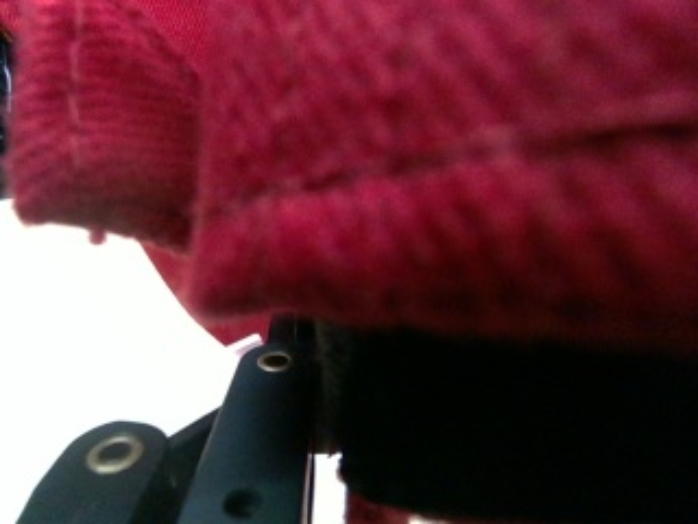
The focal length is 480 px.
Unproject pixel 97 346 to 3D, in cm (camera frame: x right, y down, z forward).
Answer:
(-16.8, 5.6, 30.2)

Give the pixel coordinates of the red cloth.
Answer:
[456, 164]

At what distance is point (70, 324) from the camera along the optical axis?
1.005 ft

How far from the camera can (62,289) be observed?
329 millimetres

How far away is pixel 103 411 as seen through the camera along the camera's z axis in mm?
264

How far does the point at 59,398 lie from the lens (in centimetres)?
25.7

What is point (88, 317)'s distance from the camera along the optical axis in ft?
1.046

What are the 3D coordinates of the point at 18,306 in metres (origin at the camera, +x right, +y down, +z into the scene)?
(-0.221, 0.030, 0.297)

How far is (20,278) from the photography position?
1.045 feet

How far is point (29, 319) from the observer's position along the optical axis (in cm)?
29.2

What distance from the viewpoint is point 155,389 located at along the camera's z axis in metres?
0.297
